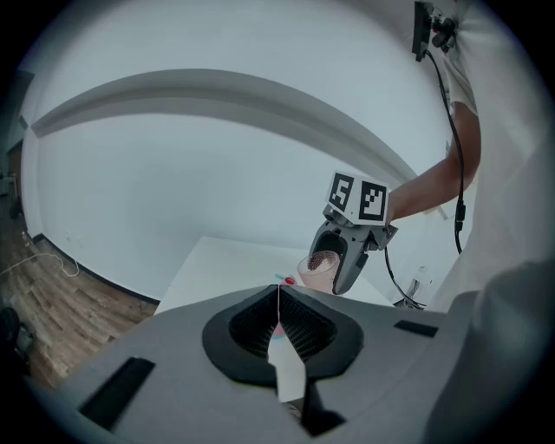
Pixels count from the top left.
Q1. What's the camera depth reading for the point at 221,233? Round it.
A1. 67 cm

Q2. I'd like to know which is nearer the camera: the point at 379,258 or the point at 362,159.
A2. the point at 362,159

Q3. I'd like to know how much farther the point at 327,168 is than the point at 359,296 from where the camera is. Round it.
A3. 25 cm

